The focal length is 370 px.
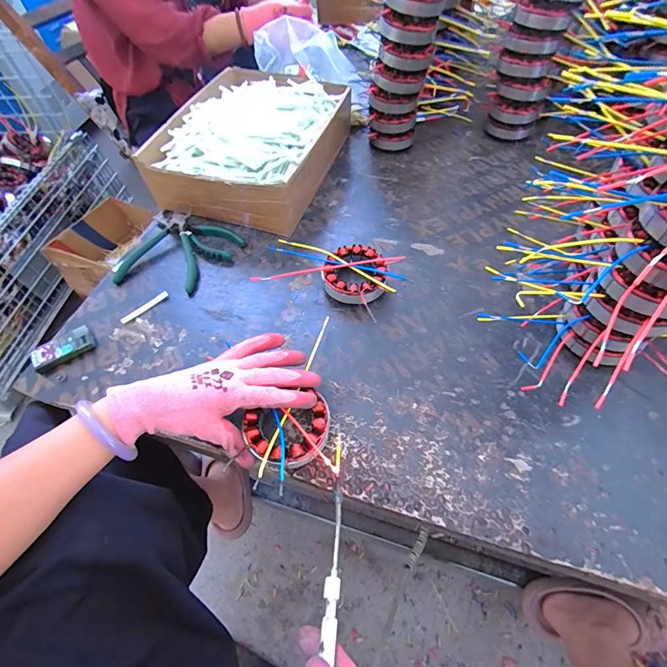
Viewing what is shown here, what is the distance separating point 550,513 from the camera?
1.125 feet

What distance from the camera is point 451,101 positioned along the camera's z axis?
68.4 cm

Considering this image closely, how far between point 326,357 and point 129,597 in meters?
0.309

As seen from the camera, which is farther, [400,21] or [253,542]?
[253,542]

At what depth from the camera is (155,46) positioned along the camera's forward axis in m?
0.792

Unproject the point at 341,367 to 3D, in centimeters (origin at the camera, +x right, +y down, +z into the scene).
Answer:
(1.0, 4.0, 44.1)

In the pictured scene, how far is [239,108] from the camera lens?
604 millimetres

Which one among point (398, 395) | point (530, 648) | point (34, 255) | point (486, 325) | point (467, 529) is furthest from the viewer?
point (34, 255)

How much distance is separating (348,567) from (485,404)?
0.584m

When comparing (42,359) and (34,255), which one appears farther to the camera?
(34,255)

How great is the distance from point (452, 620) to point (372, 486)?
0.594 meters

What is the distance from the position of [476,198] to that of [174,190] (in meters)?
0.474

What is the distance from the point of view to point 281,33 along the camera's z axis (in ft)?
2.147

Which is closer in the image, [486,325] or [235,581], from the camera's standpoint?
[486,325]

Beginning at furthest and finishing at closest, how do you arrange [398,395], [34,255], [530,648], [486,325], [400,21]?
[34,255] > [530,648] > [400,21] > [486,325] > [398,395]

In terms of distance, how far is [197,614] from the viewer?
39.3 centimetres

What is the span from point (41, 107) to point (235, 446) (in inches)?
52.35

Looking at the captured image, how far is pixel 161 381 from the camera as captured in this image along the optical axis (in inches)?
13.68

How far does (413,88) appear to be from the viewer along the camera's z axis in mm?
606

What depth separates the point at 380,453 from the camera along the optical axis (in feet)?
1.252

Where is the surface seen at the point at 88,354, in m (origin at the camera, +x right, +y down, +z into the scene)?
(-0.305, 0.026, 0.460)

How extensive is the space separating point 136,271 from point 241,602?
703 mm

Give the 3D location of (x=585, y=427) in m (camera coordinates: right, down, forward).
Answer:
(0.264, 0.098, 0.387)
